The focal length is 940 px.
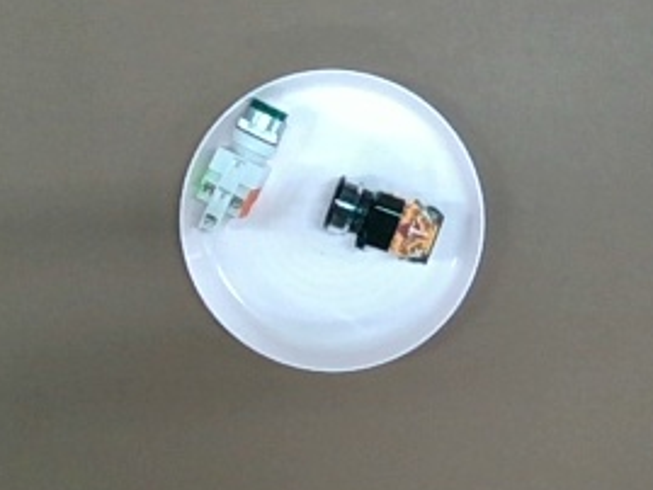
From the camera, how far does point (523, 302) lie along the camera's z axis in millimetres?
589

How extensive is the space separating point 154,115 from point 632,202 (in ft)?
0.995

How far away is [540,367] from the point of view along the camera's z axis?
0.593 m

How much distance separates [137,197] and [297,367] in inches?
5.72

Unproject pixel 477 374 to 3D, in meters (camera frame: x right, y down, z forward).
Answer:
(0.097, 0.083, 0.597)

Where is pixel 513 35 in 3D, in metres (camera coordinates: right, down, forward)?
(0.116, -0.130, 0.569)

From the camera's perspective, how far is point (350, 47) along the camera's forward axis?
0.577 metres

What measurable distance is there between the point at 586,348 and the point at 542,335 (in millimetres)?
29

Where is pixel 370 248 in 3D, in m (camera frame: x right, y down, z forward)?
(0.028, 0.002, 0.589)

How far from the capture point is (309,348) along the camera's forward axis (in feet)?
1.954

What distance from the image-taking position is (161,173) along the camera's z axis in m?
0.596

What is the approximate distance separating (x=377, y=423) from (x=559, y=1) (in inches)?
11.41

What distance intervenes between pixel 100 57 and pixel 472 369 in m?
0.303

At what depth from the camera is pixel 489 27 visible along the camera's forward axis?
1.867ft

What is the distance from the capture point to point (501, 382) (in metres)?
0.597

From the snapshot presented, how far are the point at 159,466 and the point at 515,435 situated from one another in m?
0.230

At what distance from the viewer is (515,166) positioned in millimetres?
579

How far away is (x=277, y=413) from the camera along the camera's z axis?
2.003 ft
